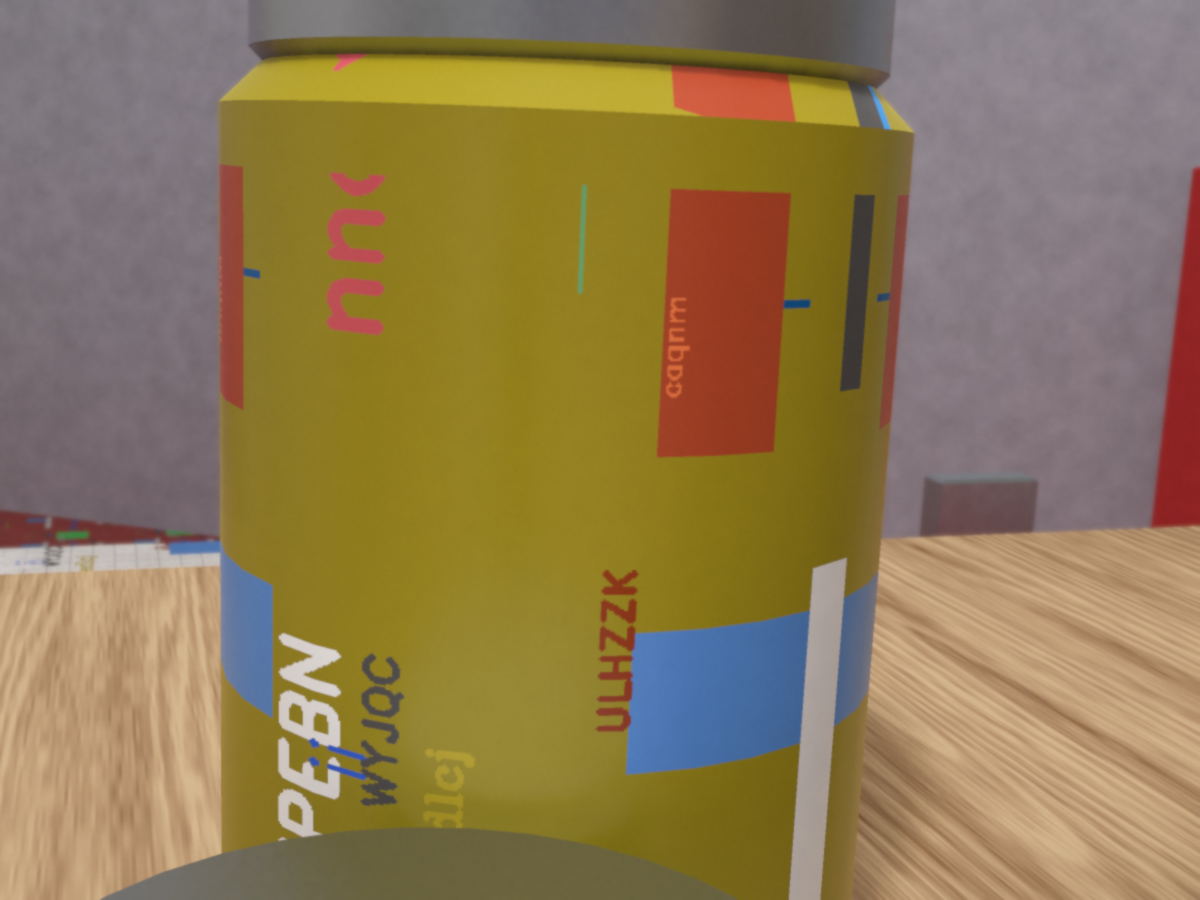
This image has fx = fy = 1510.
Question: Which is farther from the spot the photo was taken from, pixel (1107, 898) or pixel (636, 418)?
Answer: Pixel (1107, 898)

Question: depth check: pixel (135, 751) beyond pixel (735, 688)? Reply YES or NO.
Answer: YES

Question: Need depth of pixel (453, 103) from the camera.
Answer: 15.6 cm

Question: Pixel (279, 64) vs pixel (61, 109): is the first one farther from the camera? Reply YES or NO.
Answer: NO

Question: How far is it from pixel (735, 688) over to pixel (135, 751)?
Answer: 14.1 cm

Question: What's the distance between pixel (1107, 898) and pixel (453, 103)?
Answer: 15.8 cm

